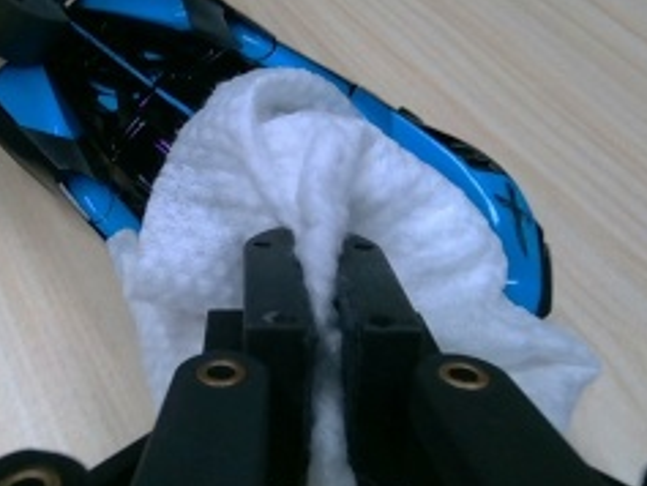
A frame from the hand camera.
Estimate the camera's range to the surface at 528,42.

Roughly 0.211 metres.

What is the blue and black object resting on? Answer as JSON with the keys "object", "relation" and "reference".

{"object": "blue and black object", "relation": "on", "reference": "light wood-grain surface"}

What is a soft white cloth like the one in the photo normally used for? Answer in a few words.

Wiping and cleaning things.

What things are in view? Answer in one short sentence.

A black gripper, a white cloth, and a shiny blue and black object that looks like a toy car are in view on a wood-grain surface.

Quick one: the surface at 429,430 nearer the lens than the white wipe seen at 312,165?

Yes.

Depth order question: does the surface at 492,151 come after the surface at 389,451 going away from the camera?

Yes.

